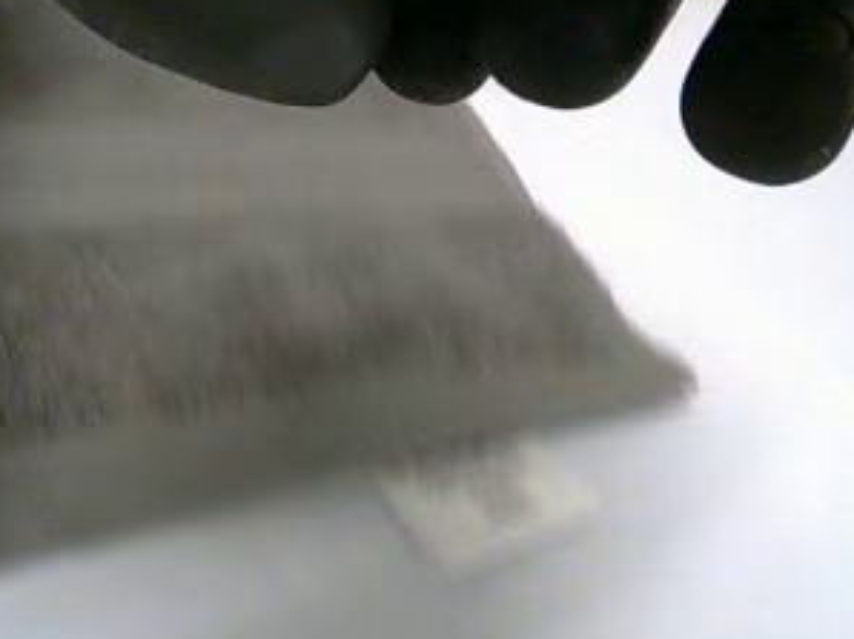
Estimate the small white label's real width, not how big it looks in the image. In millimetres, please. Tell me briefly.
=> Around 23 millimetres across.
Estimate how far from the lens the small white label is. In millimetres, please. Tell me briefly.
=> Roughly 228 millimetres.
From the camera, how far is the towel? In millimetres, please. Tell me briefly.
=> That's 223 millimetres.
